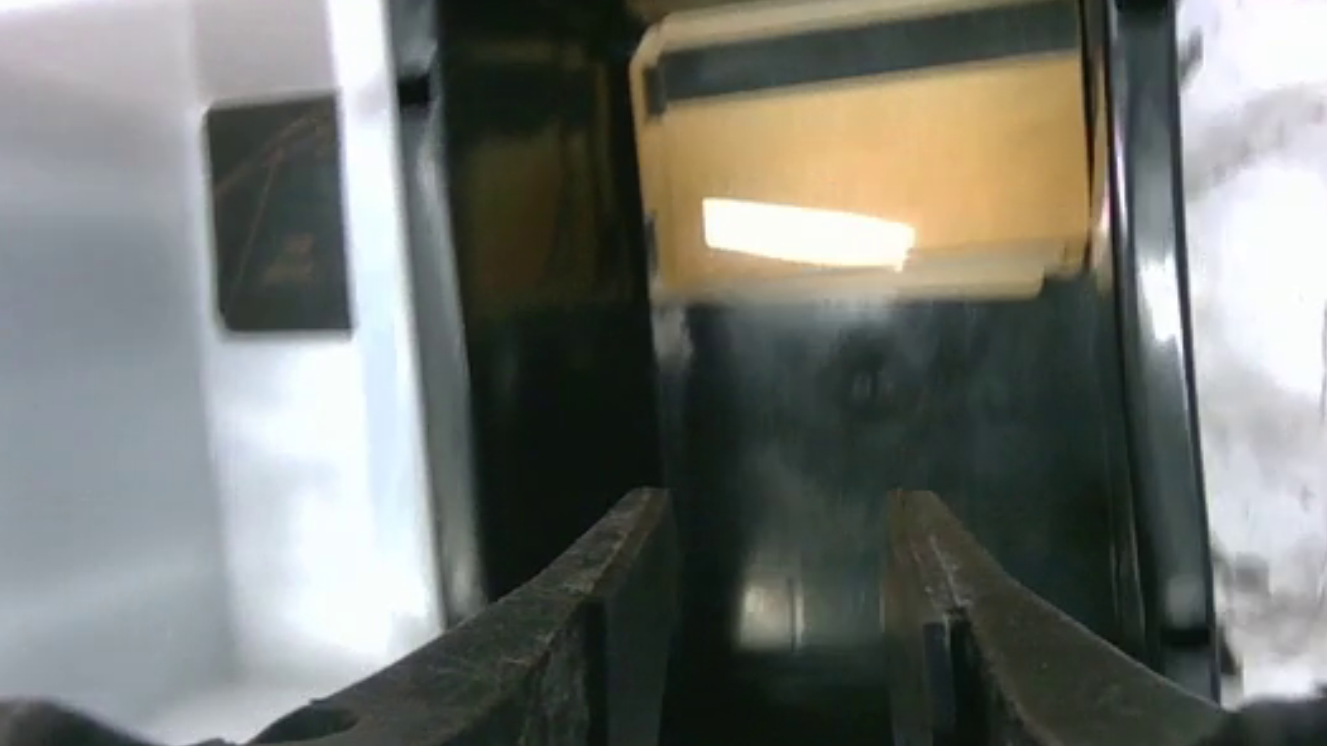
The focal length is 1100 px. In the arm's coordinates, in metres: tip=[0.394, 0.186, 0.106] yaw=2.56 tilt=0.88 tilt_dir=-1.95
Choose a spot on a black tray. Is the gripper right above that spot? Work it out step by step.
Black tray: at (1151, 269)
Where the gripper would land: (890, 452)
Gap right in the picture ≈ 0.050 m
Gap up in the picture ≈ 0.033 m
Picture right, in the arm's axes = (cos(yaw), sin(yaw)) = (cos(2.56), sin(2.56)) = (-0.836, 0.549)
Picture up, in the arm's axes = (-sin(yaw), cos(yaw)) = (-0.549, -0.836)
Move = gap right × picture right + gap up × picture up = 0.050 × (-0.836, 0.549) + 0.033 × (-0.549, -0.836) = (-0.060, 0.000) m
New position = tip + move = (0.394, 0.186) + (-0.060, 0.000) = (0.334, 0.186) m
Length of the move = √((-0.060)² + 0.000²) = 0.060 m
Lined up (within 0.02 m)? 0.060 ≥ 0.02, so no
